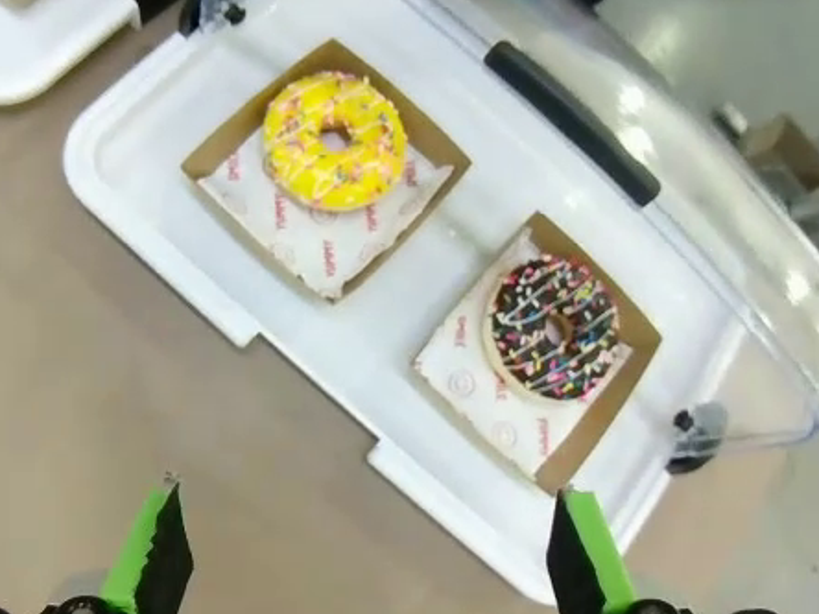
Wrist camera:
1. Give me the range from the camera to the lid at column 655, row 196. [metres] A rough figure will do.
0.26 metres
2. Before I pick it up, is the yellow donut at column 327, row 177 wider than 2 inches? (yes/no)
Yes
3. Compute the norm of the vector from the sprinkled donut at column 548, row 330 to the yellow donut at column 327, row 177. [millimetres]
173 millimetres
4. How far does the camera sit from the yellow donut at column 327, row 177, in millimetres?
406 millimetres
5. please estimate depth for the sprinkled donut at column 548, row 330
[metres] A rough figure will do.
0.42 metres
